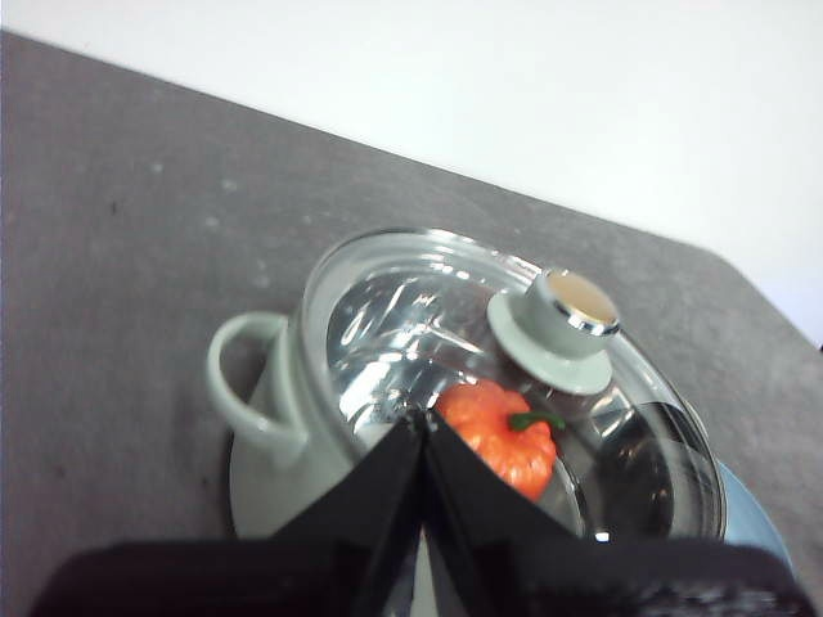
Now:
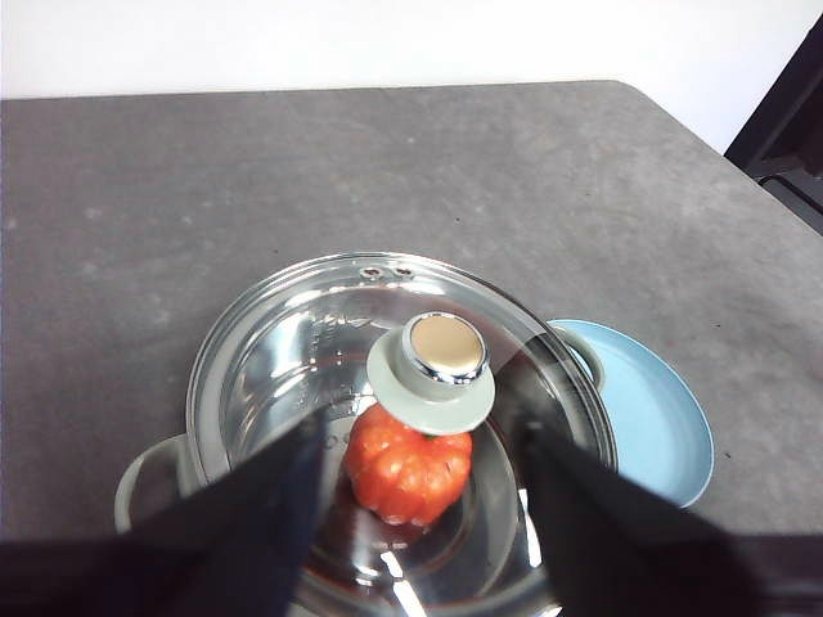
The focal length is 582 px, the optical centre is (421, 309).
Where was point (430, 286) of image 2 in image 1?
hidden
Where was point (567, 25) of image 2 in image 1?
[679, 185]
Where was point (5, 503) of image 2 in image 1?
[64, 372]
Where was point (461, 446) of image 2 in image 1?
[546, 451]
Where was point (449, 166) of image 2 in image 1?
[548, 261]
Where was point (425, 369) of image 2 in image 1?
[556, 308]
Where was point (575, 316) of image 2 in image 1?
hidden
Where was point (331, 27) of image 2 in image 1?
[472, 119]
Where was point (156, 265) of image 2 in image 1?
[269, 240]
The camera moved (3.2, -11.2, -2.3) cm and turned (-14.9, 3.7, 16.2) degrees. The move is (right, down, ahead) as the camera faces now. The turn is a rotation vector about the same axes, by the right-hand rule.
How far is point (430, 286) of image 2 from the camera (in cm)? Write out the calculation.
Match in image 1: hidden, so can't triangulate
Depth by eye ≈ 41.5 cm
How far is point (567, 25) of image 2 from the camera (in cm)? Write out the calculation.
Match in image 1: (679, 185)
Lens distortion: small
With the camera's turn undone = (679, 185) rotated by (14.9, -3.7, -16.2) degrees = (591, -50)
Shift in y = -50 - 25 = -75 px
Pixels from centre = -50 - 309 = -359 px
Depth = (focal length * move down - pixels from centre * move ahead) / shift = (582 * (-11.2) - (-359) * (-2.3)) / (-75) = (-6518.4 - 825.7) / (-75) = -7344.1 / (-75) = 97.9 cm
